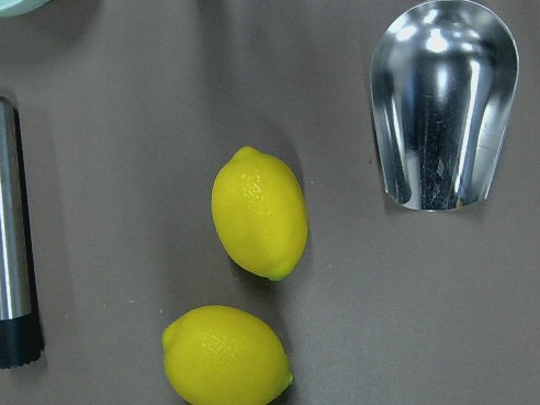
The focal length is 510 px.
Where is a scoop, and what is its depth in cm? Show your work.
Position in the image: (443, 70)
Edge pixels: (378, 44), (515, 44)
Size in pixels = 515 - 378 = 137 px
Physical size ~ 8.9 cm
Distance = focal length * physical size / size in pixels = 510 * 8.9 / 137 = 33.1 cm
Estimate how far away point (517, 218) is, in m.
0.365
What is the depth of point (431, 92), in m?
0.350
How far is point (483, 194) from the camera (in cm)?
35.2
